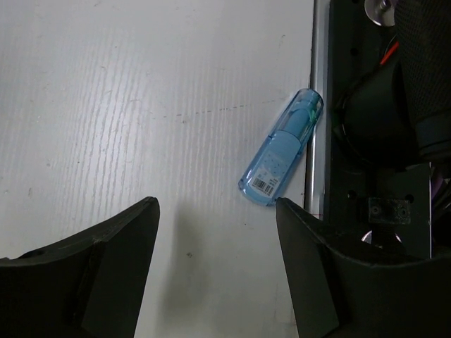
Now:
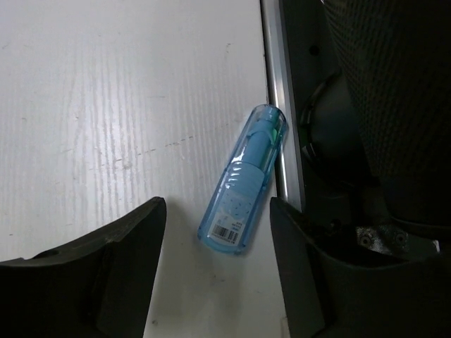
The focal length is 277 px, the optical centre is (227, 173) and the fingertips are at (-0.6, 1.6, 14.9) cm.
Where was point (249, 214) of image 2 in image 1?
[284, 174]
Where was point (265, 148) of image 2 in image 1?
[304, 123]
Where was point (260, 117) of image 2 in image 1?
[302, 98]
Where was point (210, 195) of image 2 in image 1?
[252, 155]
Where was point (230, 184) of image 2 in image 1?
[272, 147]
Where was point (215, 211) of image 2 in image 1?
[258, 167]
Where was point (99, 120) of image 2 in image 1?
[166, 80]
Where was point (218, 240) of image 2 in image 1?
[257, 190]
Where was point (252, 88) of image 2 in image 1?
[298, 74]
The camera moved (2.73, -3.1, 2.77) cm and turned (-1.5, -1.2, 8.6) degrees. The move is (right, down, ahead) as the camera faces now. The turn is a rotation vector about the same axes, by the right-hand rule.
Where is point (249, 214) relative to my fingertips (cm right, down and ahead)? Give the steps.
In image 1: (284, 174)
Lens distortion: small
Corrected for the turn = (284, 174) rotated by (1.5, 1.2, -8.6) degrees = (289, 158)
Parallax in y = 158 - 214 = -56 px
Pixels from centre = 158 - 173 = -15 px
Depth = (focal length * move down - pixels from centre * move ahead) / parallax = (277 * (-3.1) - (-15) * 2.77) / (-56) = (-858.7 - (-41.55)) / (-56) = -817.15 / (-56) = 14.6 cm
Right of the camera = (x - centre x) * depth / focal length = (249 - 227) * 14.6 / 277 = 1.2 cm
Down from the camera = (y - centre y) * depth / focal length = (214 - 173) * 14.6 / 277 = 2.2 cm
From the fingertips = (right, down, depth) - fingertips = (1.2, 2.2, 14.6) - (-0.6, 1.6, 14.9) = (1.8, 0.6, -0.3) cm
Between the fingers? yes
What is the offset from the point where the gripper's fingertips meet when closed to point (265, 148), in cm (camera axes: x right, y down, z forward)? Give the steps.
In image 1: (304, 123)
Lens distortion: small
Corrected for the turn = (304, 123) rotated by (1.5, 1.2, -8.6) degrees = (302, 104)
Parallax in y = 104 - 148 = -44 px
Pixels from centre = 104 - 173 = -69 px
Depth = (focal length * move down - pixels from centre * move ahead) / parallax = (277 * (-3.1) - (-69) * 2.77) / (-44) = (-858.7 - (-191.13)) / (-44) = -667.57 / (-44) = 15.2 cm
Right of the camera = (x - centre x) * depth / focal length = (265 - 227) * 15.2 / 277 = 2.1 cm
Down from the camera = (y - centre y) * depth / focal length = (148 - 173) * 15.2 / 277 = -1.4 cm
From the fingertips = (right, down, depth) - fingertips = (2.1, -1.4, 15.2) - (-0.6, 1.6, 14.9) = (2.7, -3.0, 0.3) cm
Between the fingers? no
